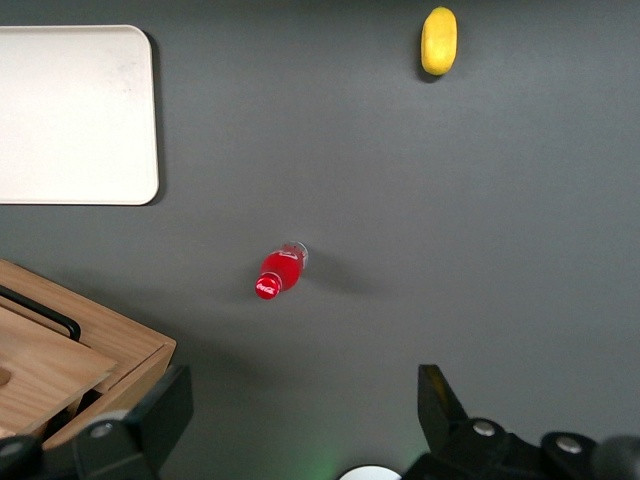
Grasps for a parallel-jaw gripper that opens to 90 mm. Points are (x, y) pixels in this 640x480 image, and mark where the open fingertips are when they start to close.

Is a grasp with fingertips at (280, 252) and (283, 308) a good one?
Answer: Yes

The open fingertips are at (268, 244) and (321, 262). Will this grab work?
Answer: No

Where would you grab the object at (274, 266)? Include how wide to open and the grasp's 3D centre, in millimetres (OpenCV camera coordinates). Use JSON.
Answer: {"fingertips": [[244, 271], [303, 279]], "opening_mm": 79, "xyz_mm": [-66, 46, 509]}

